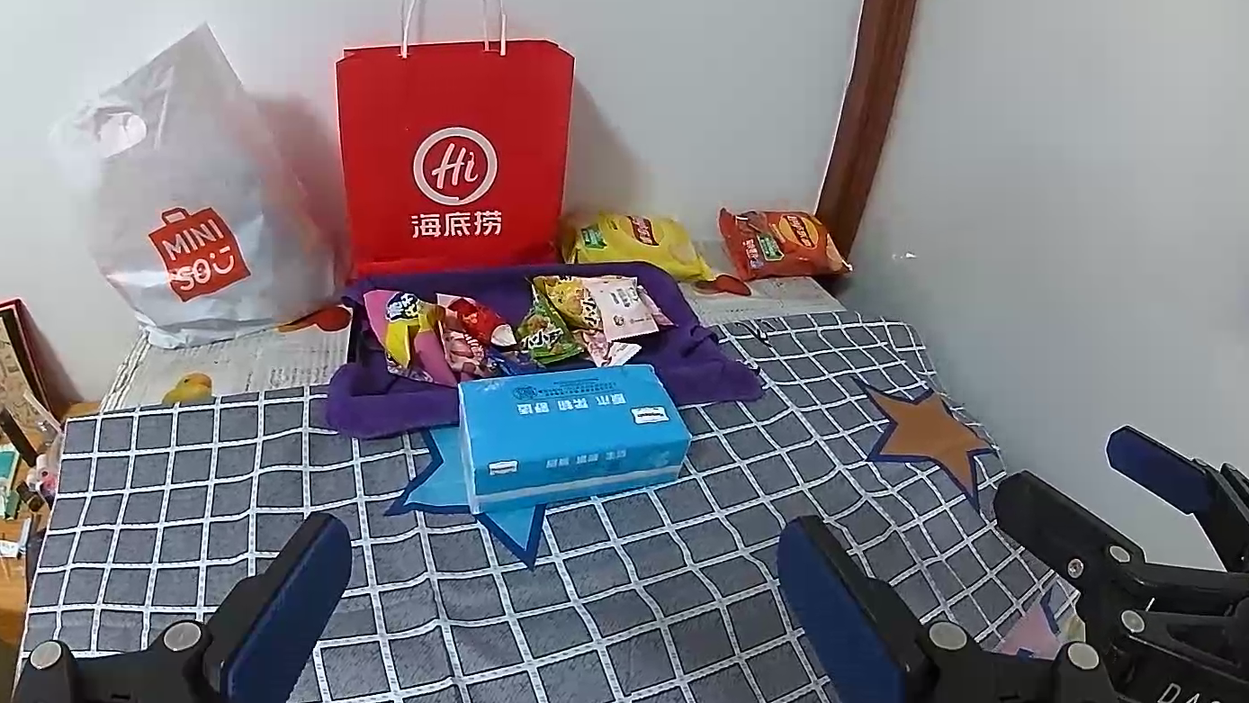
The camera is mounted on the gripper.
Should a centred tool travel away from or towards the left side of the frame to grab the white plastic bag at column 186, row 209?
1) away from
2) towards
2

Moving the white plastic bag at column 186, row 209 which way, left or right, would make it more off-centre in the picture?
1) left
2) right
1

